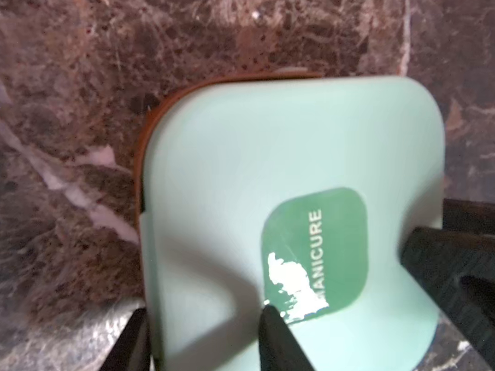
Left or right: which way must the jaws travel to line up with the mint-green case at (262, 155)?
right
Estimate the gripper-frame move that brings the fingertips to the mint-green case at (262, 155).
1.6 cm right, 4.8 cm up and 1.3 cm forward
